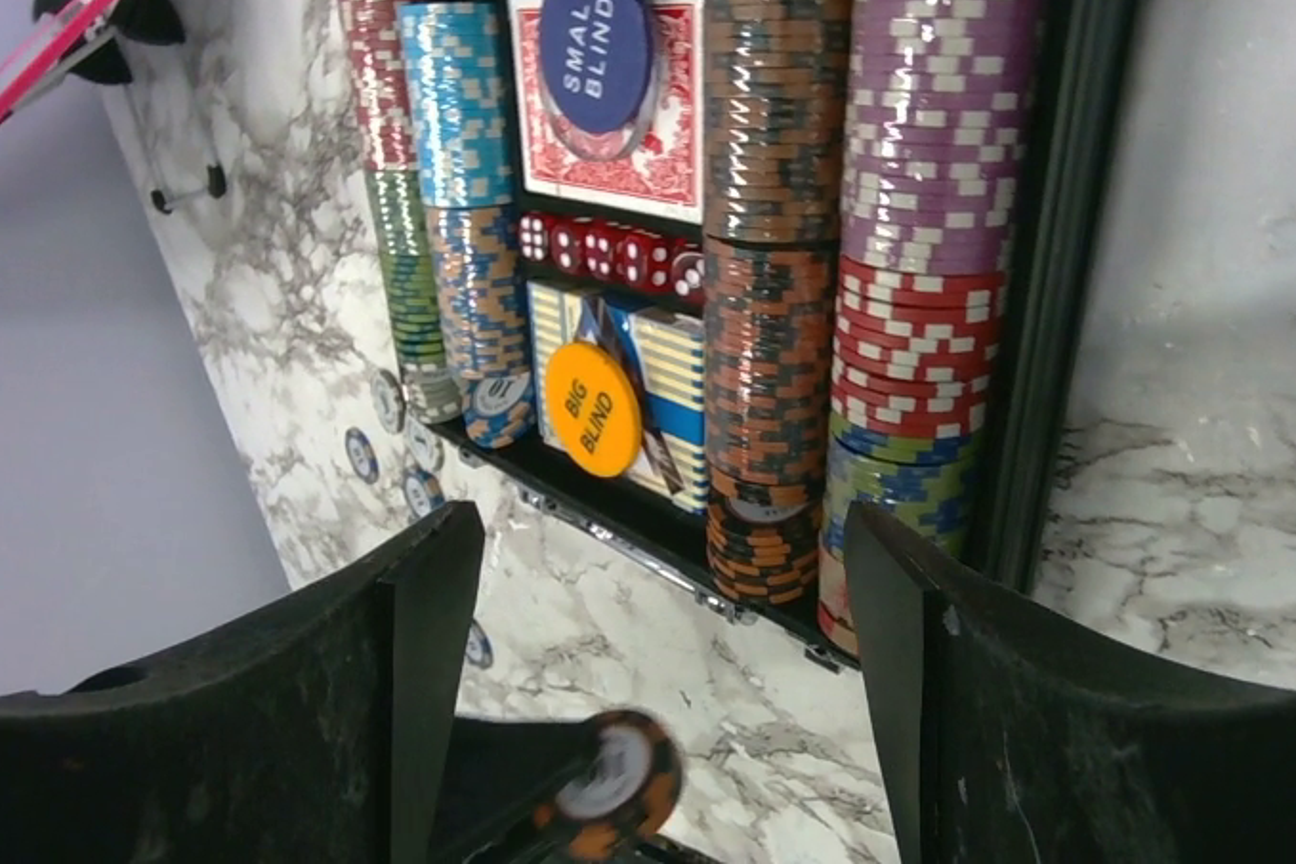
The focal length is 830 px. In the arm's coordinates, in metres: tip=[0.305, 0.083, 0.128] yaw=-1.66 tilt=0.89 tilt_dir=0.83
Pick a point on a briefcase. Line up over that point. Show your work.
Briefcase: pixel (1054, 235)
Going straight down, the gripper lands at: (878, 412)
Gap right in the image ≈ 0.030 m
Gap up in the image ≈ 0.044 m
Image right, in the arm's axes = (cos(yaw), sin(yaw)) = (cos(-1.66), sin(-1.66)) = (-0.089, -0.996)
Image up, in the arm's axes = (-sin(yaw), cos(yaw)) = (0.996, -0.089)
Move = gap right × image right + gap up × image up = 0.030 × (-0.089, -0.996) + 0.044 × (0.996, -0.089) = (0.041, -0.034) m
Target = tip + move = (0.305, 0.083) + (0.041, -0.034) = (0.346, 0.049) m
Distance to move = √(0.041² + (-0.034)²) = 0.053 m
Lined up before moving (within 0.02 m)? 0.053 ≥ 0.02, so no
